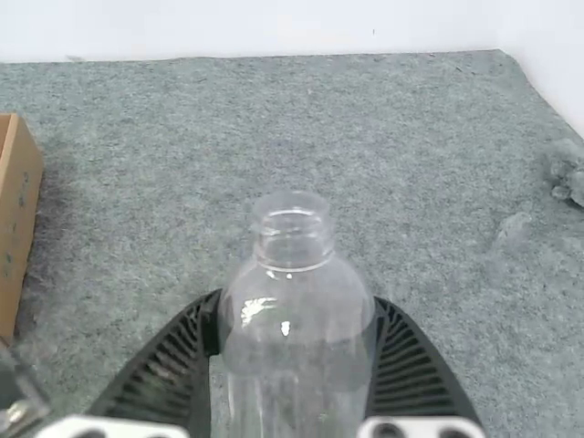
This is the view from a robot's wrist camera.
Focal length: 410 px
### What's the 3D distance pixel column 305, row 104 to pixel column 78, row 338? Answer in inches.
About 12 in

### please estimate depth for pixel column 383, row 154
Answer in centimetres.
About 41 cm

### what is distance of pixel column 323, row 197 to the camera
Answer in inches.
About 14 in

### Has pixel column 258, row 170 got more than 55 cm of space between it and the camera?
No

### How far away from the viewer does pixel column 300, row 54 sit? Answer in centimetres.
About 49 cm

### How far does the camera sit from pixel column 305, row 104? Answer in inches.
About 17 in

